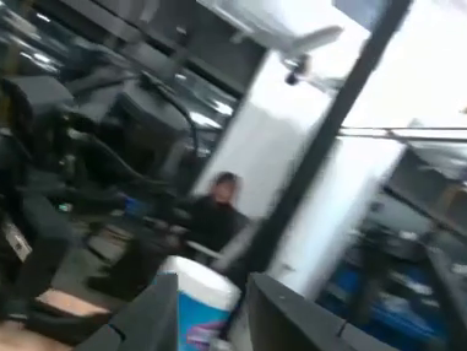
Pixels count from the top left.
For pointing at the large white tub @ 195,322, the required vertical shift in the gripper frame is down.
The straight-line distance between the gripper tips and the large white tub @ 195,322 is 17.5in.
